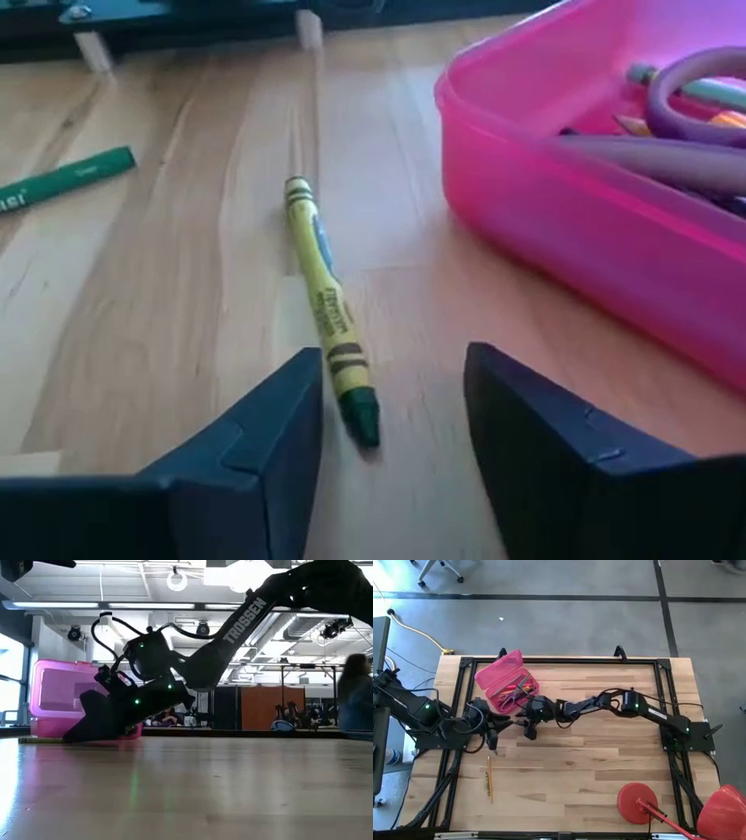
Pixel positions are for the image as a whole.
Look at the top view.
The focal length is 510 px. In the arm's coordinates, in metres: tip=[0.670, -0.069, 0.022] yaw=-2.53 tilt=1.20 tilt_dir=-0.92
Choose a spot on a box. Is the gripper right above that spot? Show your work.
Box: pixel (615, 174)
Where the gripper would land: (391, 379)
Error right in the picture ~ 0.048 m
Error up in the picture ~ 0.024 m
Picture right, in the arm's axes = (cos(yaw), sin(yaw)) = (cos(-2.53), sin(-2.53)) = (-0.819, -0.574)
Picture up, in the arm's axes = (-sin(yaw), cos(yaw)) = (0.574, -0.819)
Move = error right * picture right + error up * picture up = 0.048 * (-0.819, -0.574) + 0.024 * (0.574, -0.819) = (-0.026, -0.047) m
Target = tip + move = (0.670, -0.069) + (-0.026, -0.047) = (0.644, -0.116) m
Length of the move = sqrt((-0.026)**2 + (-0.047)**2) = 0.054 m
Lined up (within 0.02 m)? 0.054 >= 0.02, so no
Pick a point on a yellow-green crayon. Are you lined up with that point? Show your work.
Yellow-green crayon: pixel (322, 302)
Where the gripper would land: (391, 379)
Error right in the picture ~ -0.015 m
Error up in the picture ~ 0.020 m
Picture right, in the arm's axes = (cos(yaw), sin(yaw)) = (cos(-2.53), sin(-2.53)) = (-0.819, -0.574)
Picture up, in the arm's axes = (-sin(yaw), cos(yaw)) = (0.574, -0.819)
Move = error right * picture right + error up * picture up = -0.015 * (-0.819, -0.574) + 0.020 * (0.574, -0.819) = (0.024, -0.008) m
Target = tip + move = (0.670, -0.069) + (0.024, -0.008) = (0.694, -0.077) m
Length of the move = sqrt(0.024**2 + (-0.008)**2) = 0.025 m
Lined up (within 0.02 m)? 0.025 >= 0.02, so no
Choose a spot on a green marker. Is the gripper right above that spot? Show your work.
Green marker: pixel (19, 196)
Where the gripper would land: (391, 379)
Error right in the picture ~ -0.118 m
Error up in the picture ~ 0.075 m
Picture right, in the arm's axes = (cos(yaw), sin(yaw)) = (cos(-2.53), sin(-2.53)) = (-0.819, -0.574)
Picture up, in the arm's axes = (-sin(yaw), cos(yaw)) = (0.574, -0.819)
Move = error right * picture right + error up * picture up = -0.118 * (-0.819, -0.574) + 0.075 * (0.574, -0.819) = (0.140, 0.006) m
Target = tip + move = (0.670, -0.069) + (0.140, 0.006) = (0.810, -0.063) m
Length of the move = sqrt(0.140**2 + 0.006**2) = 0.140 m
Lined up (within 0.02 m)? 0.140 >= 0.02, so no
